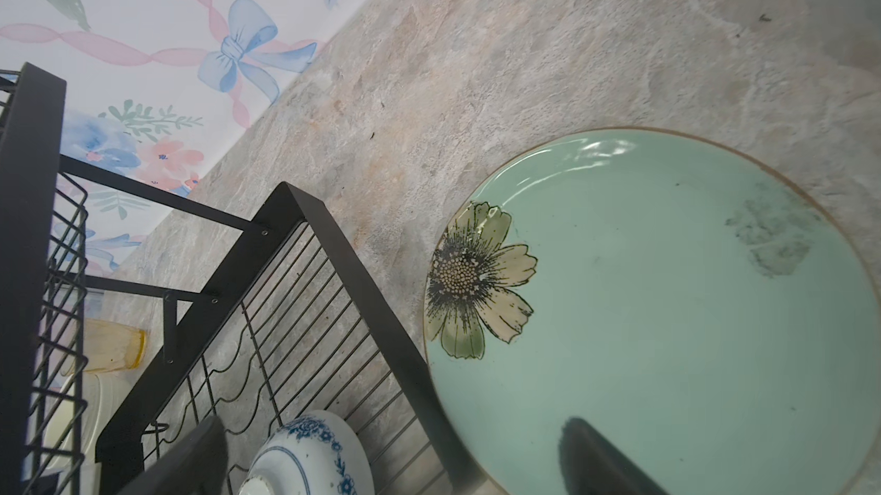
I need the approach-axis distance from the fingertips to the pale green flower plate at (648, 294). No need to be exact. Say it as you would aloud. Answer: Nine centimetres.
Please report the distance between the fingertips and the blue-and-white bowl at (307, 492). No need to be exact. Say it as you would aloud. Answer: Eighteen centimetres.
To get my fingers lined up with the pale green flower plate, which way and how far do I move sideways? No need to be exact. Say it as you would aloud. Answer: Fourteen centimetres to the right.
